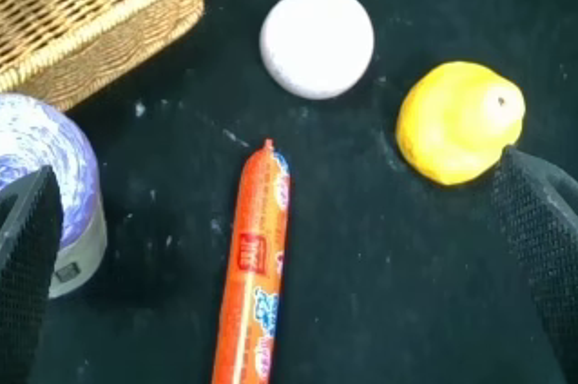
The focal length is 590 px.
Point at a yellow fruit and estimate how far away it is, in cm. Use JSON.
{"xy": [461, 116], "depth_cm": 32.2}
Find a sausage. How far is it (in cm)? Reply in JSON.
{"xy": [243, 364], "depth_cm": 29.3}
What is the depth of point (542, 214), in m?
0.107
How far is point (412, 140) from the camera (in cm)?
35.1
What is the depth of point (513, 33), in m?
0.421
